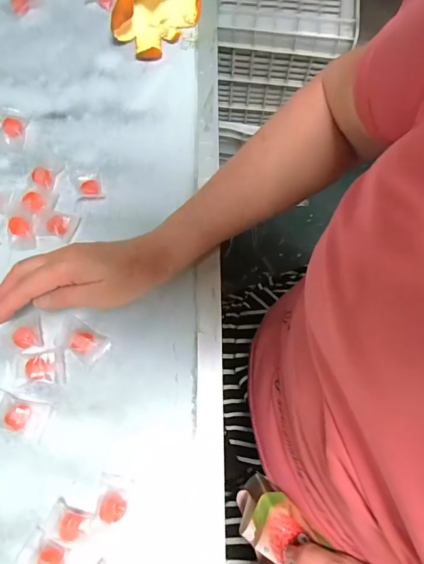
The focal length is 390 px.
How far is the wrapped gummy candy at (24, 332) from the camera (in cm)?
37.0
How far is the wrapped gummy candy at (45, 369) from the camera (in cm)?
36.2
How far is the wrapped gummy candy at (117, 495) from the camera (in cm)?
33.2
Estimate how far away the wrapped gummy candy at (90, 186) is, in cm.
41.9
